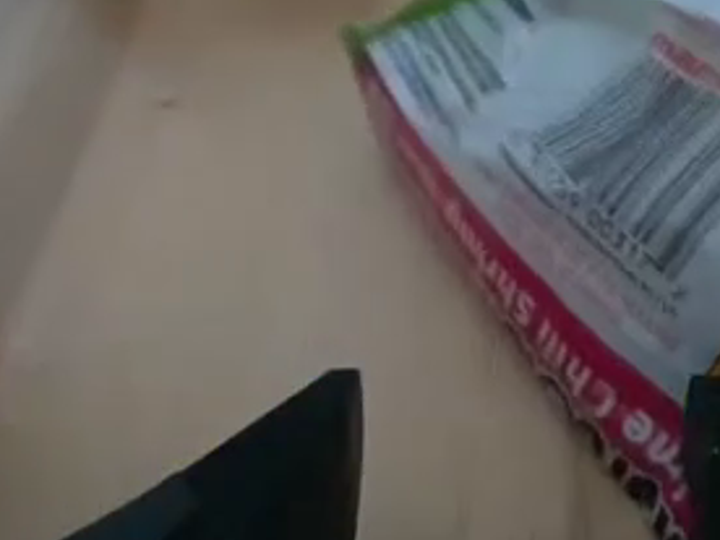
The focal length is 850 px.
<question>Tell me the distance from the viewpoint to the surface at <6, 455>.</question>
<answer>15.7 centimeters</answer>
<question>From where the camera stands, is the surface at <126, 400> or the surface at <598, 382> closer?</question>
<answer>The surface at <598, 382></answer>
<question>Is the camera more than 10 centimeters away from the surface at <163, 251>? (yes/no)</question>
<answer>Yes</answer>
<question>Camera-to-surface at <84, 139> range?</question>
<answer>20.8 centimeters</answer>
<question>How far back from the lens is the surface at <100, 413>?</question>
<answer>15.6 centimeters</answer>
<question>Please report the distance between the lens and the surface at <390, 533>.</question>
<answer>12.6 centimeters</answer>
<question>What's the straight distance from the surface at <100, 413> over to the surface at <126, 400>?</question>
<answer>0.5 centimeters</answer>
